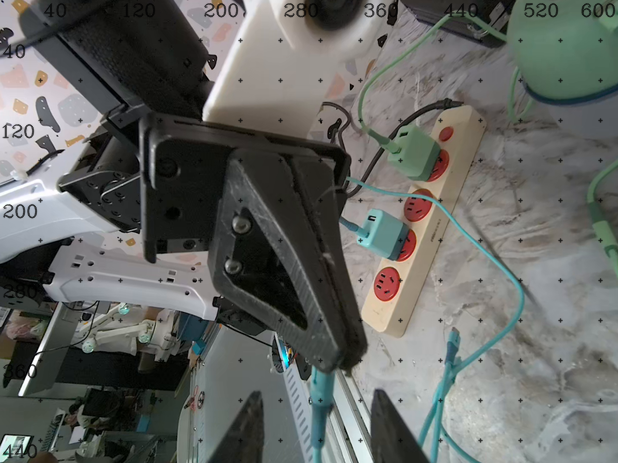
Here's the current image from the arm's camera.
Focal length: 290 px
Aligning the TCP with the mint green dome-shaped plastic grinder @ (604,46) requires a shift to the right.
